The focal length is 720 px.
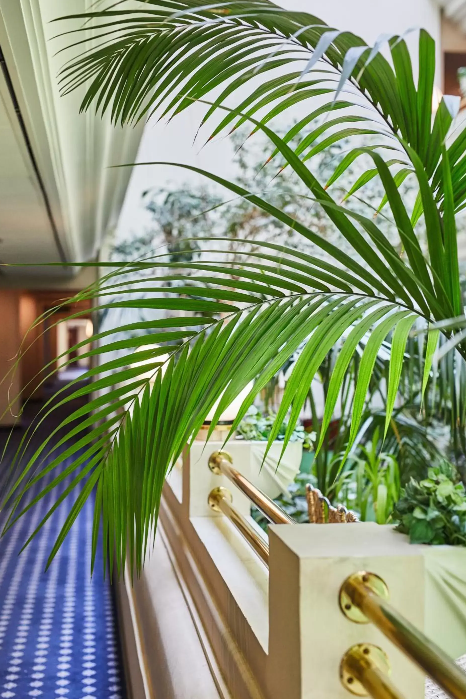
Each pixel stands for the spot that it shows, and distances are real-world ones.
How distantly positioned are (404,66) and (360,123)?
834cm

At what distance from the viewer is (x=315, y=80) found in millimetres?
1119

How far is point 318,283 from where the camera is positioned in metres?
1.00

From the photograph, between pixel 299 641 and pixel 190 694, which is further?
pixel 190 694

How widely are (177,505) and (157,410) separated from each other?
5.52 ft

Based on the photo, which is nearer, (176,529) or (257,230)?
(176,529)

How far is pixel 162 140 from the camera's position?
772 centimetres

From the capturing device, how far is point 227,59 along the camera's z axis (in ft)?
3.76

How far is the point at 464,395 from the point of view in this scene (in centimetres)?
263

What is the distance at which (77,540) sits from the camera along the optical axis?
506 cm

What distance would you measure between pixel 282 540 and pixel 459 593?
2.46 ft

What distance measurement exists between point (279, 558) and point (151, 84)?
0.76 meters

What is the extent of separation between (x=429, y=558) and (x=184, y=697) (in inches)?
21.8

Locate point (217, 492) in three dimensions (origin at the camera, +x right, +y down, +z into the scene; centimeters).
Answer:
(-5, 44, 220)

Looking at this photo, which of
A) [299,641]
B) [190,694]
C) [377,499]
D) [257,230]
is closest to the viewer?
[299,641]

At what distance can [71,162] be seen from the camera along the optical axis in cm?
508

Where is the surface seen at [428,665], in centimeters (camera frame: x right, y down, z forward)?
(19, 31, 71)

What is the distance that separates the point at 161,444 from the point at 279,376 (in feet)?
8.94

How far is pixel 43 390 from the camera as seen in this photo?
772 inches

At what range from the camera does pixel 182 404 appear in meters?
0.95

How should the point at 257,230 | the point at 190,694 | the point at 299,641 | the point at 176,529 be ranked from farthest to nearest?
the point at 257,230
the point at 176,529
the point at 190,694
the point at 299,641

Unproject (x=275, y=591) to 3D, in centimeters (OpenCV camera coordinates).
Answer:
(6, 34, 101)

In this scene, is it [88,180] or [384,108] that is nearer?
[384,108]
